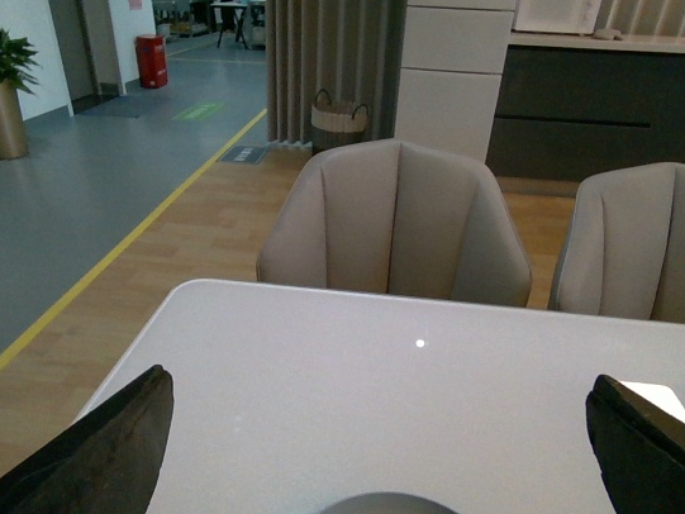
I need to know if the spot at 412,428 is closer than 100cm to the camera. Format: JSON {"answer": true}
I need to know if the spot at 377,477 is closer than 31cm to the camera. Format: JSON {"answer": false}
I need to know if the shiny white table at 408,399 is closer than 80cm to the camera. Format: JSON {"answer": true}
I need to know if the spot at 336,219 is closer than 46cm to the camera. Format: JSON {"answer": false}
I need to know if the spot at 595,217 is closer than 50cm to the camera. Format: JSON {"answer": false}
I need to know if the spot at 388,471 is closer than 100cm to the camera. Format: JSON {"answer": true}
